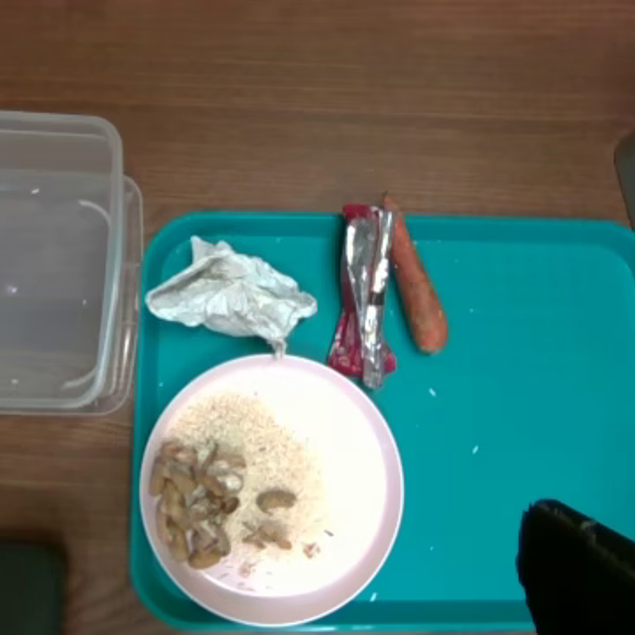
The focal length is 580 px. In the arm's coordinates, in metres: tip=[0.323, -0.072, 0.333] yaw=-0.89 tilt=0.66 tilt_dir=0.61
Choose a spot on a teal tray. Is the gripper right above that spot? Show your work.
Teal tray: pixel (535, 415)
Going straight down, the gripper lands at: (220, 458)
Offset right in the image ≈ 0.243 m
Offset up in the image ≈ 0.033 m
Image right, in the arm's axes = (cos(yaw), sin(yaw)) = (cos(-0.89), sin(-0.89)) = (0.629, -0.777)
Image up, in the arm's axes = (-sin(yaw), cos(yaw)) = (0.777, 0.629)
Move = offset right · image right + offset up · image up = 0.243 · (0.629, -0.777) + 0.033 · (0.777, 0.629) = (0.178, -0.168) m
Goal = tip + move = (0.323, -0.072) + (0.178, -0.168) = (0.501, -0.240) m
Length of the move = √(0.178² + (-0.168)²) = 0.245 m
Lined up (within 0.02 m)? 0.245 ≥ 0.02, so no
